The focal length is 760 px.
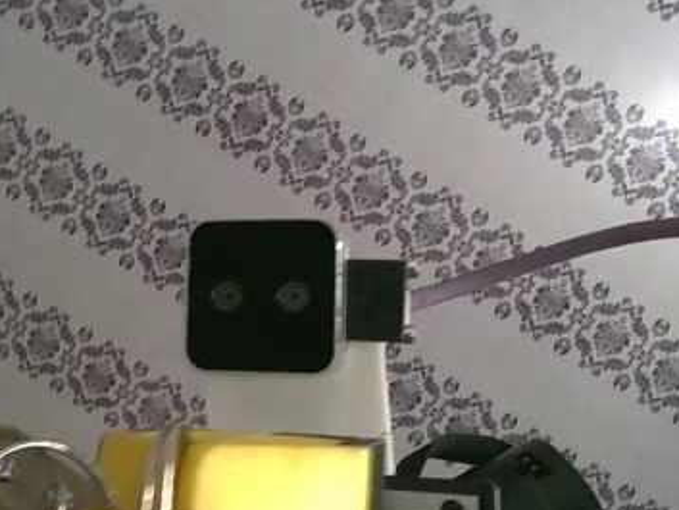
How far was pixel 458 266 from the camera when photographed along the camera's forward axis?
25.95 inches

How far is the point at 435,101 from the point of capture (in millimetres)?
645

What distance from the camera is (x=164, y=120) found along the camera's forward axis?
2.110 feet

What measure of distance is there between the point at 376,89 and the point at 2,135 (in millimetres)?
328

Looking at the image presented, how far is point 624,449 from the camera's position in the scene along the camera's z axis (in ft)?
2.235

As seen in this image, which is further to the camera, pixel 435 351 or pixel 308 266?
pixel 435 351

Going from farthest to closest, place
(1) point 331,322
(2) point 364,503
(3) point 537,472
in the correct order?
(3) point 537,472 > (1) point 331,322 > (2) point 364,503

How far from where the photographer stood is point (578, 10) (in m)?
0.639

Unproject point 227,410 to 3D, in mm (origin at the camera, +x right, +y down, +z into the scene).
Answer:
(-30, 42, 199)

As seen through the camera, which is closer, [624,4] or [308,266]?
[308,266]

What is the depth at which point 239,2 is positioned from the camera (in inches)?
24.94

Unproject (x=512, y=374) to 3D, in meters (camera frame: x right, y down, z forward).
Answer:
(0.147, 0.103, 0.672)

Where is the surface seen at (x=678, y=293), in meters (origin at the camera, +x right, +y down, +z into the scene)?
(0.280, 0.033, 0.668)

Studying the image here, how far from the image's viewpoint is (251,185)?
650mm

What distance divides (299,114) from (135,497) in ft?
1.827

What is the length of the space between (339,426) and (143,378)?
1.657ft

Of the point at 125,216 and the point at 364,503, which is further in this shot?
the point at 125,216

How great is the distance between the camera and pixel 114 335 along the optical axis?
2.171ft

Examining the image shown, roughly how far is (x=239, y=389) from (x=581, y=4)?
0.544 metres

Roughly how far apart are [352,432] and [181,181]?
0.485 metres

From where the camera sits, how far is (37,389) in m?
0.666

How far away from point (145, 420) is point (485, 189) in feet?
1.184

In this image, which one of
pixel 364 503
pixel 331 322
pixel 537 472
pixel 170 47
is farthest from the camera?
pixel 170 47
